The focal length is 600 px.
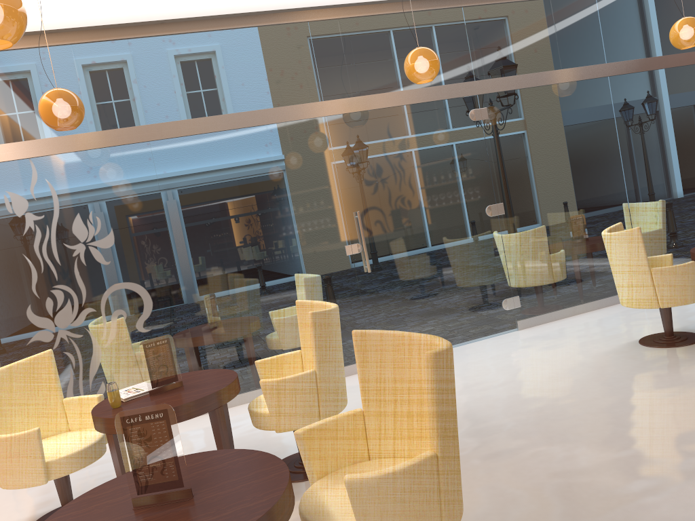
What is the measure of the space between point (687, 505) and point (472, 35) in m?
4.90

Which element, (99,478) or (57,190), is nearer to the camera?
(99,478)

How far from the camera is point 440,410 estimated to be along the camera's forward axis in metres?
2.04

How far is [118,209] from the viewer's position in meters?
5.24

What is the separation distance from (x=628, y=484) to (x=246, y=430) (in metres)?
2.89

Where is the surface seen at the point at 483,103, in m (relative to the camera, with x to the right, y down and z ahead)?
(1.41, -1.62, 6.22)

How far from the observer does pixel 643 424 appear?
3524 mm

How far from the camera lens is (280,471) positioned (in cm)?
212

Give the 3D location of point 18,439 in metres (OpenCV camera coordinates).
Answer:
(-1.83, 1.00, 3.36)

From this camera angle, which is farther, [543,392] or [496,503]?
[543,392]

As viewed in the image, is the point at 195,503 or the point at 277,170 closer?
the point at 195,503

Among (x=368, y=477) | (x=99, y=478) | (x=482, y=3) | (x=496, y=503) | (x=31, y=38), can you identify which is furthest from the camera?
(x=482, y=3)

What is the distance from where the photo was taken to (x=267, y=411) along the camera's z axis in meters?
3.61

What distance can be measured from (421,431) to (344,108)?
13.0 feet

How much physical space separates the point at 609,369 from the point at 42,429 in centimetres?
407

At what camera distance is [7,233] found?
5004mm

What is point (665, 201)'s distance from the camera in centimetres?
689

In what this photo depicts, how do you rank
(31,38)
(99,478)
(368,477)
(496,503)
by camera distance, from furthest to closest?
(31,38) > (99,478) > (496,503) > (368,477)

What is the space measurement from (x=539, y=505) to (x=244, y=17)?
184 inches

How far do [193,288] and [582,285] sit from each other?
13.5 feet

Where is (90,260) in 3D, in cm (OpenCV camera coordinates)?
(-221, 0, 518)

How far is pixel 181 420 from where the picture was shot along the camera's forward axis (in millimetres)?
3290

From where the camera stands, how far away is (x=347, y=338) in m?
5.84
